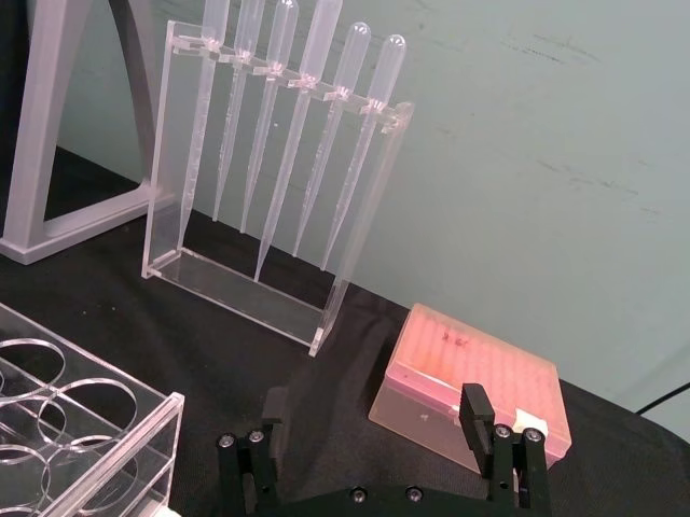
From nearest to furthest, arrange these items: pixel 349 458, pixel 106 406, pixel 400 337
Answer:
pixel 106 406
pixel 349 458
pixel 400 337

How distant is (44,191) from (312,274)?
8.91 inches

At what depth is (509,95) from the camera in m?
0.584

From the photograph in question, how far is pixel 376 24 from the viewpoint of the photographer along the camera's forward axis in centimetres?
60.2

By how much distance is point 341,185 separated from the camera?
719 millimetres

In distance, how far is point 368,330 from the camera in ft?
1.218

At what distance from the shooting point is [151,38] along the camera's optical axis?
337mm

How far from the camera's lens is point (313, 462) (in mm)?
253

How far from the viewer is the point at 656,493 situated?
1.027ft

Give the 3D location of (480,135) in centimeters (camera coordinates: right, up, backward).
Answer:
(19.8, 18.1, -61.6)

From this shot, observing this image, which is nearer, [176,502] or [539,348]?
[176,502]

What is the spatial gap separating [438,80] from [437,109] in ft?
0.130

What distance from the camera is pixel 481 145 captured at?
62.1cm

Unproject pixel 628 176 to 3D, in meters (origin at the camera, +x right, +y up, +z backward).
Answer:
(0.389, 0.114, -0.576)

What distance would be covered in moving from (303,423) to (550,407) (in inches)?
6.29

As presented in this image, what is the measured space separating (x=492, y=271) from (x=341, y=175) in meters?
0.296

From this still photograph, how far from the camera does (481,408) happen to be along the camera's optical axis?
15.0 centimetres

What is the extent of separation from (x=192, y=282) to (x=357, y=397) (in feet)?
0.532

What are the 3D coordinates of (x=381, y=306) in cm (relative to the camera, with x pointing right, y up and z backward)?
(3.6, -4.5, -40.8)

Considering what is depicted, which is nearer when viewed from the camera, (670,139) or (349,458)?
(349,458)

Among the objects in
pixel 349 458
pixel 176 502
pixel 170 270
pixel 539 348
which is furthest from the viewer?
pixel 539 348

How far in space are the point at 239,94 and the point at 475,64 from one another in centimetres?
42.2

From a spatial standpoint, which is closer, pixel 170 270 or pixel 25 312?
pixel 25 312
